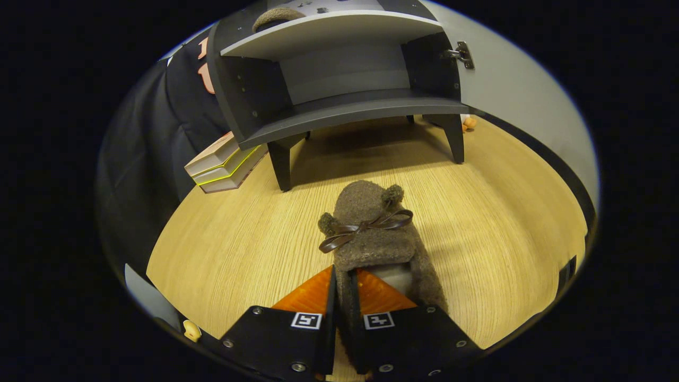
How far off is point <297, 158> from whoever took this picture in cm? 40.0
Measure the wooden floor at pixel <238, 239> to point <453, 140>, straight line. [cm] 39.4
Where along the depth axis is point <360, 162>, counting from the camera in cm? 32.6
Between point <453, 140> and point <467, 97>, what's closest to the camera? point <467, 97>
Depth to the wooden floor at pixel <238, 239>, please. [cm] 22.7
